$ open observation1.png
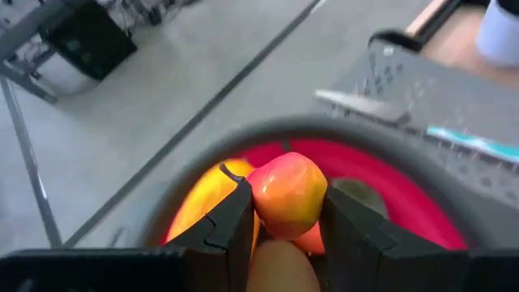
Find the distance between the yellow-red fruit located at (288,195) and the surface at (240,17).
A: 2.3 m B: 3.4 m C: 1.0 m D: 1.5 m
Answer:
A: 2.3 m
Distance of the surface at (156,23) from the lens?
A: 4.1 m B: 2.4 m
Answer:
B: 2.4 m
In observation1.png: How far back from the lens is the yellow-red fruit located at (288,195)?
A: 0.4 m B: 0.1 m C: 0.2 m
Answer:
B: 0.1 m
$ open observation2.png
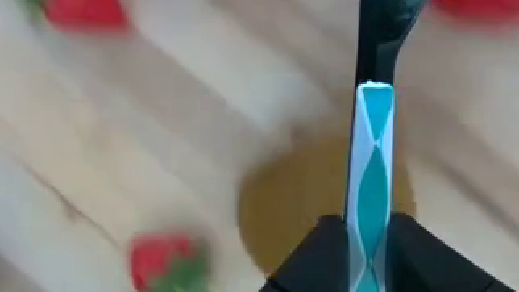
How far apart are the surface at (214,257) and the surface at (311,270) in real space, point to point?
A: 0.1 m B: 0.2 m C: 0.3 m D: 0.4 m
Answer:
B: 0.2 m
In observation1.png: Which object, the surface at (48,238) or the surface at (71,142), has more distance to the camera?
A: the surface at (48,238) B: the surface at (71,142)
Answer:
B: the surface at (71,142)
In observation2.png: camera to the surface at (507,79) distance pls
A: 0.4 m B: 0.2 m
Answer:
B: 0.2 m
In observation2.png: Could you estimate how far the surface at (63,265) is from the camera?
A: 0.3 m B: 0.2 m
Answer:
A: 0.3 m
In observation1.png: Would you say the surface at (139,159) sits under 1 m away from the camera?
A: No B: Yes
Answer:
A: No
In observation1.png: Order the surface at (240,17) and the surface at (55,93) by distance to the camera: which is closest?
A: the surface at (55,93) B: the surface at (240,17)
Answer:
B: the surface at (240,17)
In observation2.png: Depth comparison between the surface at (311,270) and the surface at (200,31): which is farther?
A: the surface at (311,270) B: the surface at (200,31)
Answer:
B: the surface at (200,31)
